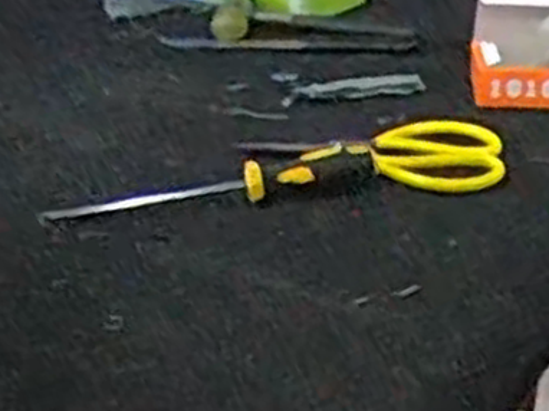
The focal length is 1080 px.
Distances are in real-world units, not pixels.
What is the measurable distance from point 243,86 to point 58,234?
279 millimetres

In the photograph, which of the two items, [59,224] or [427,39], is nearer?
[59,224]

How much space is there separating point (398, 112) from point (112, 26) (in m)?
0.320

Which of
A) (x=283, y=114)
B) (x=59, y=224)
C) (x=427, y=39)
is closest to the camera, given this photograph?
(x=59, y=224)

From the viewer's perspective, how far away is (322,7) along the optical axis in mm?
1123

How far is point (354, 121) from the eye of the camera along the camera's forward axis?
98.6 centimetres

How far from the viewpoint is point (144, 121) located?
953 millimetres

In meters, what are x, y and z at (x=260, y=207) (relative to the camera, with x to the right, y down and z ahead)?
(-0.010, 0.002, 0.832)

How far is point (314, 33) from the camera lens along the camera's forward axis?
3.611 feet

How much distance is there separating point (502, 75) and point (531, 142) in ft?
0.286

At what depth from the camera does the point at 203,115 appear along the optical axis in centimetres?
96.9

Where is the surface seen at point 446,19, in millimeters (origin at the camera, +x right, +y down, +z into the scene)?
(178, -192, 1121)

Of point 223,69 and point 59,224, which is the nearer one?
point 59,224

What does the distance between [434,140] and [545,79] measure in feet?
0.403

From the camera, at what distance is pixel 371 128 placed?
988 millimetres

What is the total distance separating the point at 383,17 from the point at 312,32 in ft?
0.274

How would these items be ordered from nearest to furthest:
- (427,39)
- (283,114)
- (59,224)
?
(59,224) < (283,114) < (427,39)

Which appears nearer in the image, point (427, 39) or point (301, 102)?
point (301, 102)

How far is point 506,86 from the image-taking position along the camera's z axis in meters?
0.952

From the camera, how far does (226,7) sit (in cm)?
113.9

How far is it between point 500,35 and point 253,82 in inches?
9.20

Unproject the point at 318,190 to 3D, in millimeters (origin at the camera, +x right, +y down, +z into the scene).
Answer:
(34, -12, 842)

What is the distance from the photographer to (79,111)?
94.3 centimetres
